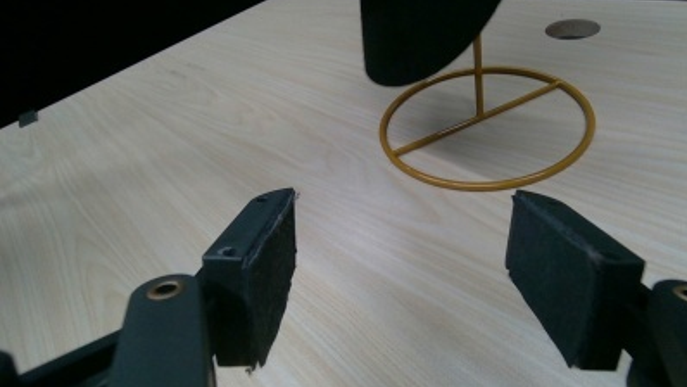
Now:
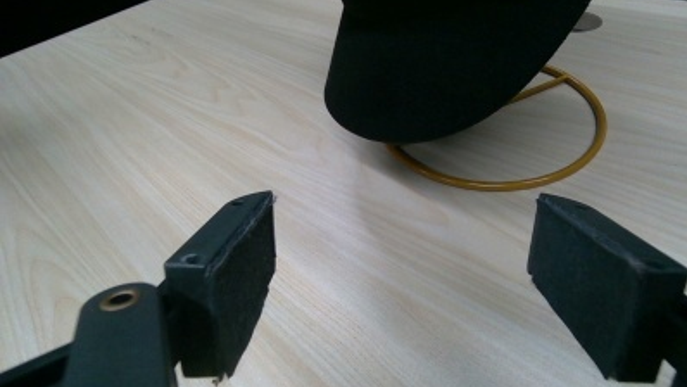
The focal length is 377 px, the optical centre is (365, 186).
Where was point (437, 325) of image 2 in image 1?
[424, 310]
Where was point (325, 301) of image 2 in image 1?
[327, 291]
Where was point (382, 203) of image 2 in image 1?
[381, 205]
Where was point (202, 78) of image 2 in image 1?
[229, 104]
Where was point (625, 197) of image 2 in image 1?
[609, 191]
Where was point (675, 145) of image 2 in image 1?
[662, 141]
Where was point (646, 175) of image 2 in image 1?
[631, 170]
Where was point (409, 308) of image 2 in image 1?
[400, 296]
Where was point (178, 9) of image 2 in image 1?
[211, 44]
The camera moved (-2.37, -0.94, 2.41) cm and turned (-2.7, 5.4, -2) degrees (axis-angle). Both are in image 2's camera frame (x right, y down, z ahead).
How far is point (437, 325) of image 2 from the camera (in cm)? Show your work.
In image 1: (424, 310)
Lens distortion: small
Without the rotation = (424, 310) rotated by (2.7, -5.4, 2) degrees = (384, 291)
Parallax in x = 384 - 437 = -53 px
Pixels from centre = 384 - 365 = 19 px
Depth = (focal length × move right - pixels from centre × move ahead) / parallax = (377 × (-2.37) - 19 × 2.41) / (-53) = (-893.49 - 45.79) / (-53) = -939.28 / (-53) = 17.7 cm
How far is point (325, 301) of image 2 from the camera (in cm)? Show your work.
In image 1: (327, 291)
Lens distortion: small
Without the rotation = (327, 291) rotated by (2.7, -5.4, 2) degrees = (288, 271)
Parallax in x = 288 - 325 = -37 px
Pixels from centre = 288 - 365 = -77 px
Depth = (focal length × move right - pixels from centre × move ahead) / parallax = (377 × (-2.37) - (-77) × 2.41) / (-37) = (-893.49 - (-185.57)) / (-37) = -707.92 / (-37) = 19.1 cm
